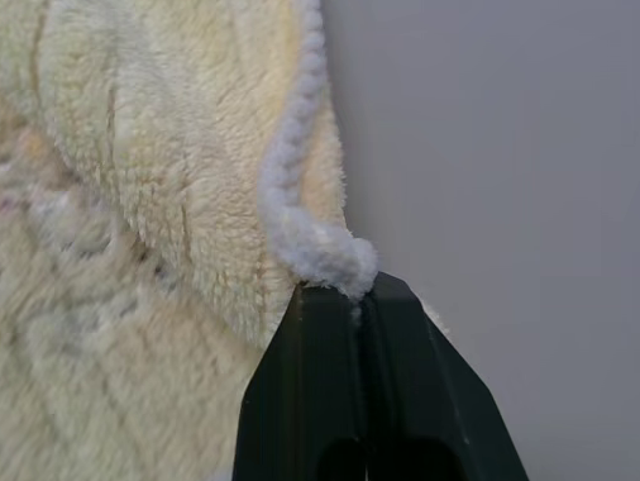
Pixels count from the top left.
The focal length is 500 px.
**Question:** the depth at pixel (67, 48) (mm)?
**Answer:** Estimated at 95 millimetres.

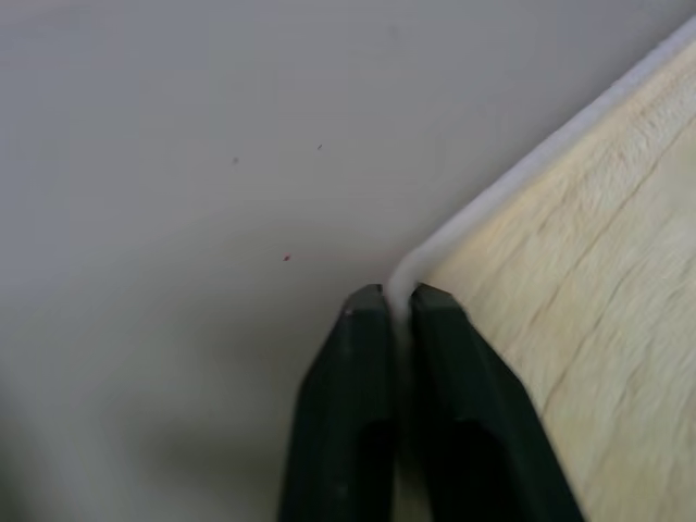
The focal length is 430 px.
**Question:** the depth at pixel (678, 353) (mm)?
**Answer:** Estimated at 96 millimetres.

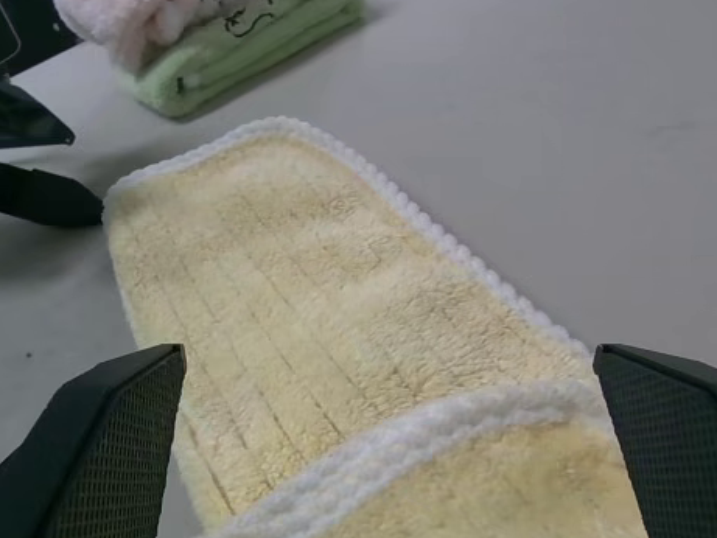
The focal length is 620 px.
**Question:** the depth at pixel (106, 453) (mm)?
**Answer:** Estimated at 67 millimetres.

